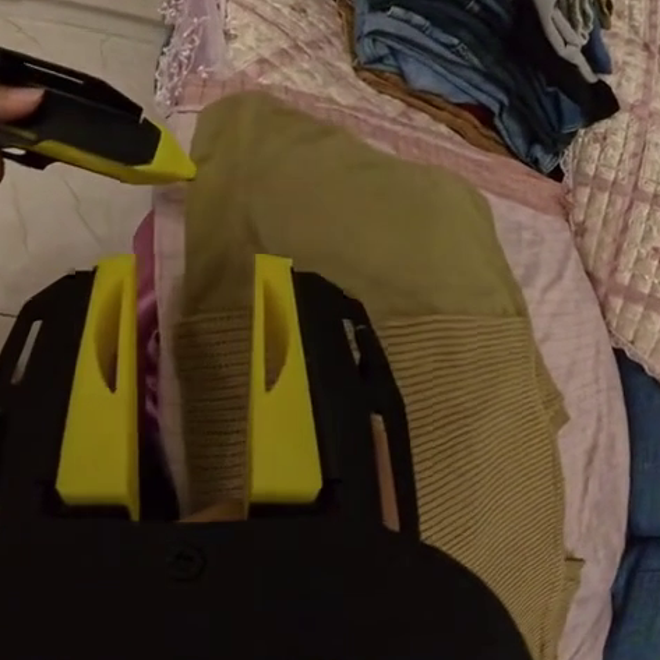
Operator: Which is further into the scene, point <189, 77> or point <311, 59>?
Robot: point <311, 59>
Operator: Please estimate how far point <186, 256> lies from point <101, 6>. (Unit: cm) Roughly is fine. Leave out the unit.
Robot: 187
Operator: What is the depth value of point <254, 243> in cm? Roughly is fine. Leave out the unit.
Robot: 42
Operator: farther from camera: point <186, 256> or point <553, 147>?
Robot: point <553, 147>
Operator: Point <489, 46> or point <101, 6>, farther from camera?
Robot: point <101, 6>
